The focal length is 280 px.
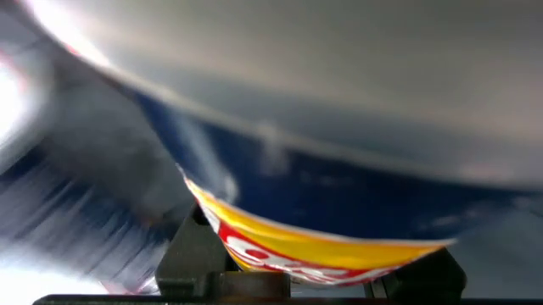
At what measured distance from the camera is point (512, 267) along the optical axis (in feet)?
0.783

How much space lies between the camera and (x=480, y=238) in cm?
25.1

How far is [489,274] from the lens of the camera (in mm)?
234

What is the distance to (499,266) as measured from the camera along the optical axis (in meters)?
0.238

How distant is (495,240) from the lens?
9.88 inches
